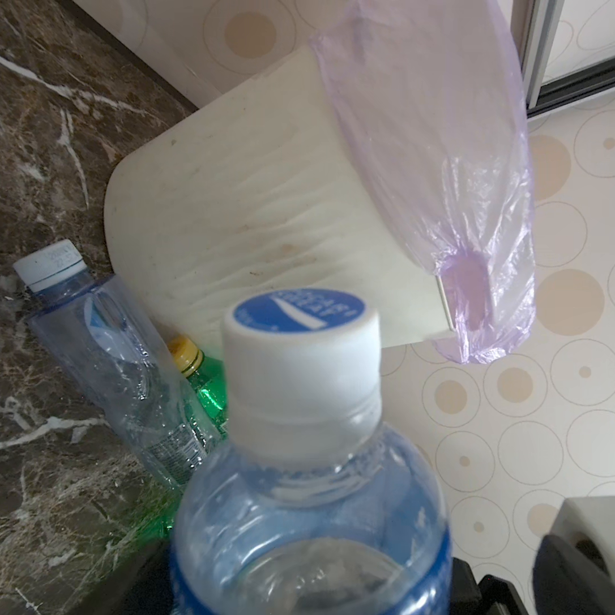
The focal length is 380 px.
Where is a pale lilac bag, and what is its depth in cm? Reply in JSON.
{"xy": [418, 62], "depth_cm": 20.3}
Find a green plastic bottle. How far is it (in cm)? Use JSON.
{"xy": [203, 369], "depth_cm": 32.3}
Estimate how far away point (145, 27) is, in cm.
39.1
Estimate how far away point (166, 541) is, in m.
0.091
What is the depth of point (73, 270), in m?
0.224
